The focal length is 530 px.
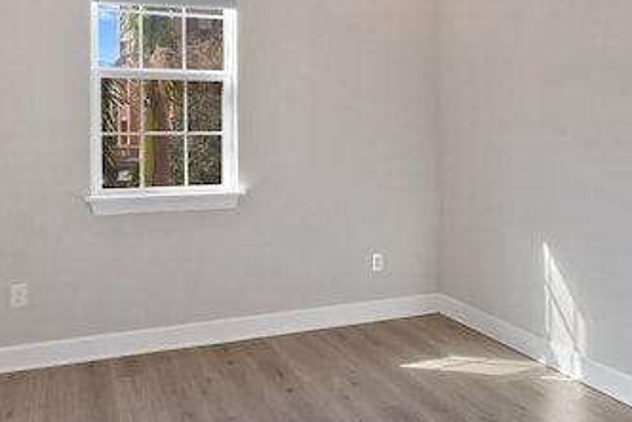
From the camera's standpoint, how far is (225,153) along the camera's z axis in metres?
3.16

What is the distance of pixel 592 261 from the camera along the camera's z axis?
9.24 ft

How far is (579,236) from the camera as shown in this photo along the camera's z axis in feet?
9.40

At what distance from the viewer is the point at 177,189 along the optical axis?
10.0 feet

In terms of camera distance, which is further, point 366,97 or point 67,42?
point 366,97

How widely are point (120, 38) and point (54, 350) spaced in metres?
1.72

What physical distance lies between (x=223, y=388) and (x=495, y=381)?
135 centimetres

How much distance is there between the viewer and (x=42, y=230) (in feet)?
8.83

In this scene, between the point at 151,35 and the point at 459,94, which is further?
the point at 459,94

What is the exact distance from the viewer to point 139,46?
286cm

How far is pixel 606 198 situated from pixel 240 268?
1.93m

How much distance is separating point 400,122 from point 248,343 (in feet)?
5.60

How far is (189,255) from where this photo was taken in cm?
307

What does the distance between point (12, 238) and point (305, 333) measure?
5.83 ft

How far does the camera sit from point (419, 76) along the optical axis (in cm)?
362

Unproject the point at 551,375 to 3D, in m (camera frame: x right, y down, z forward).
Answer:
(1.16, 0.80, 3.01)

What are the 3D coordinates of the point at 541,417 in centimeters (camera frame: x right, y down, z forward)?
(95, 87, 260)

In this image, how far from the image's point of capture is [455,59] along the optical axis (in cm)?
350

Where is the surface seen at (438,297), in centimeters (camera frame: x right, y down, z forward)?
(80, 56, 386)

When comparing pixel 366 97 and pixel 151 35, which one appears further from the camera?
pixel 366 97

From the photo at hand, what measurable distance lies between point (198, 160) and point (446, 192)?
5.56 feet
